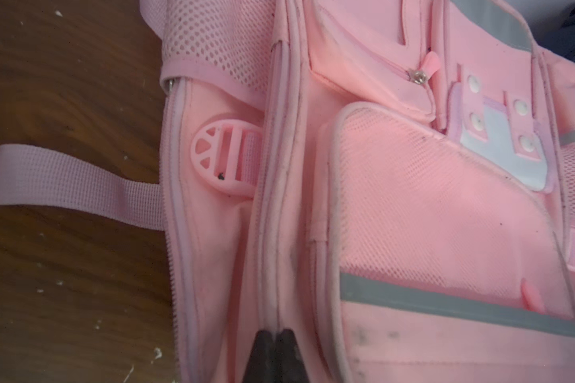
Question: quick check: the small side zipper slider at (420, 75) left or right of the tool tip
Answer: right

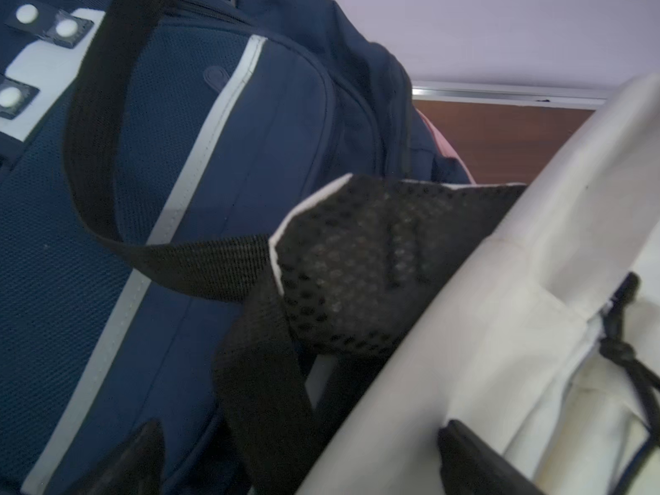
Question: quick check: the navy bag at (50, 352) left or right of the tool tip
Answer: left

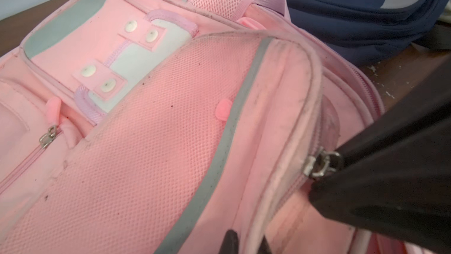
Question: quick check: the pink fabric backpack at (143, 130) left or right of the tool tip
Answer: left

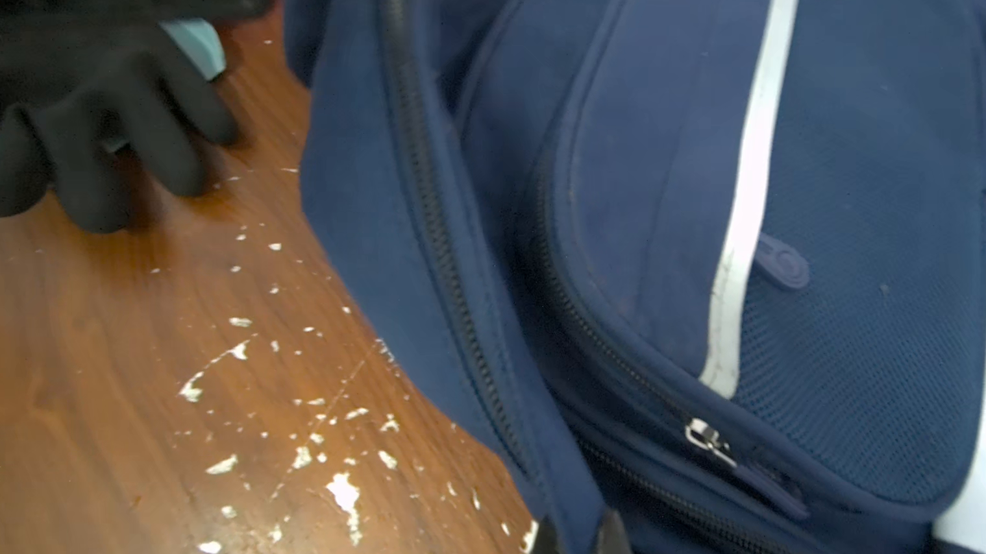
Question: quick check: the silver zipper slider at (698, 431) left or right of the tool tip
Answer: right

